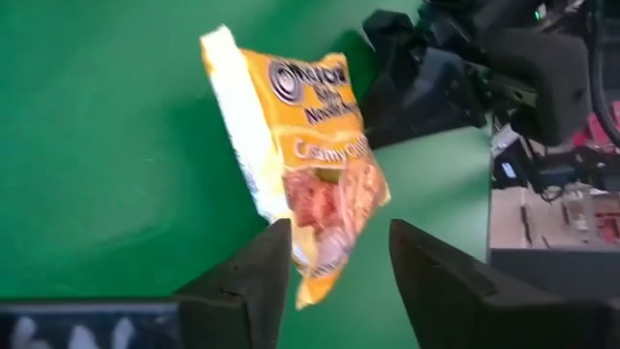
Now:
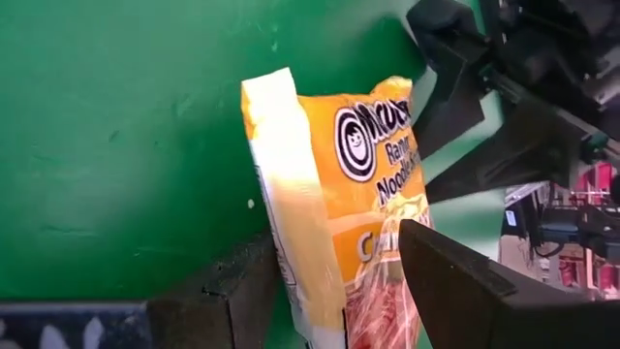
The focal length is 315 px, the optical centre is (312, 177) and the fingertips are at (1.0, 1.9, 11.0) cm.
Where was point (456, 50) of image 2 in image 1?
[391, 36]
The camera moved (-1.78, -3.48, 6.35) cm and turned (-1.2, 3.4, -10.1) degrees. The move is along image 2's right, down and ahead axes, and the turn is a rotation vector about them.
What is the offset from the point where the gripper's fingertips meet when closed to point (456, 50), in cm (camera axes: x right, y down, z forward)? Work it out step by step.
In image 1: (391, 36)
Lens distortion: small
With the camera's turn undone = (391, 36) rotated by (1.2, -3.4, 10.1) degrees = (396, 45)
Parallax in x = 396 - 456 = -60 px
Pixels from centre = 396 - 312 = 84 px
Depth = (focal length · move right - pixels from centre · move ahead) / parallax = (315 · (-1.78) - 84 · 6.35) / (-60) = (-560.7 - 533.4) / (-60) = -1094.1 / (-60) = 18.2 cm
Right of the camera = (x - centre x) · depth / focal length = (456 - 312) · 18.2 / 315 = 8.3 cm
Down from the camera = (y - centre y) · depth / focal length = (50 - 177) · 18.2 / 315 = -7.3 cm
From the fingertips = (right, down, depth) - fingertips = (8.3, -7.3, 18.2) - (1.0, 1.9, 11.0) = (7.3, -9.2, 7.2) cm
Between the fingers? no
